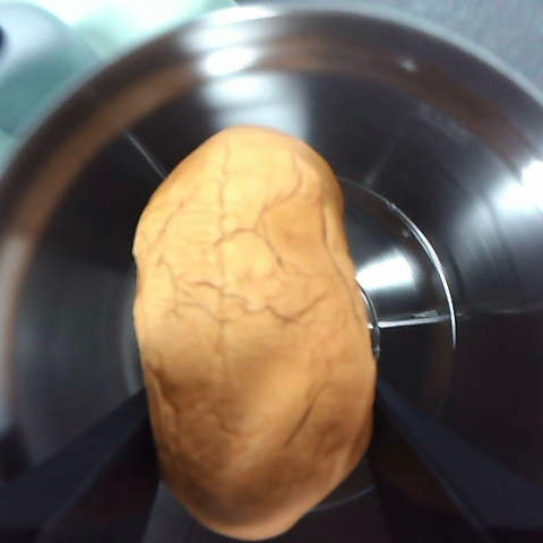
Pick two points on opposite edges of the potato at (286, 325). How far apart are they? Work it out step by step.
True span ~ 4.7 cm
Edge pixels: (140, 351), (367, 312)
Span in pixels = sqrt((367 - 140)**2 + (351 - 312)**2) = 230 px
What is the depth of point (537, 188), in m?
0.127
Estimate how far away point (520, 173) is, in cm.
12.8
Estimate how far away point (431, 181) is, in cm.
14.8
